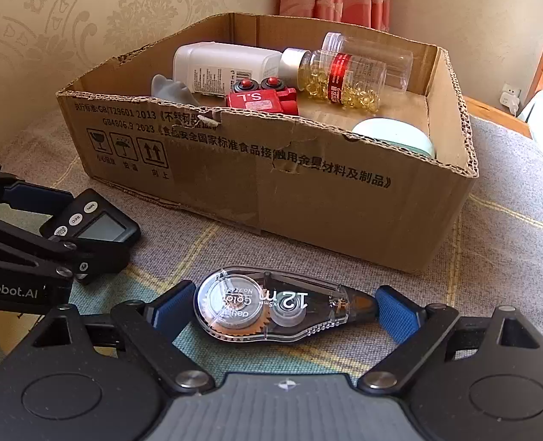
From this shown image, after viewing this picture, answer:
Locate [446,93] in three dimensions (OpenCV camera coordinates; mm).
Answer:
(130, -95, 198)

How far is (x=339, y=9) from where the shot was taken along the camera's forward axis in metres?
0.71

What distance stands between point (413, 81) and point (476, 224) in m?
0.19

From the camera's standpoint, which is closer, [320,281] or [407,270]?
[320,281]

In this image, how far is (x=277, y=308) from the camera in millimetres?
128

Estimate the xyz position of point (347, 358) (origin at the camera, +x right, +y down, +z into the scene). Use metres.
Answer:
(0.035, 0.065, 0.137)

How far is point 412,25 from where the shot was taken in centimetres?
102.0

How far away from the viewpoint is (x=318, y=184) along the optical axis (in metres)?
0.14

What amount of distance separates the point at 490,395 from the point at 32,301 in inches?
5.50

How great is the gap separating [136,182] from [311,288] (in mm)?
136

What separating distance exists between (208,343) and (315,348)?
0.05m

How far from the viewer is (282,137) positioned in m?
0.13

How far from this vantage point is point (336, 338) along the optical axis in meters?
0.14

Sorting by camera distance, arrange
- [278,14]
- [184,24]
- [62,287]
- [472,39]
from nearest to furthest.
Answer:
[62,287]
[184,24]
[278,14]
[472,39]

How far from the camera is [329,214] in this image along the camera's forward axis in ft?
0.50

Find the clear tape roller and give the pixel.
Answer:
(280,305)

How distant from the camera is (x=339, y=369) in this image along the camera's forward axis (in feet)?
0.44

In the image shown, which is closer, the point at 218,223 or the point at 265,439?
the point at 265,439
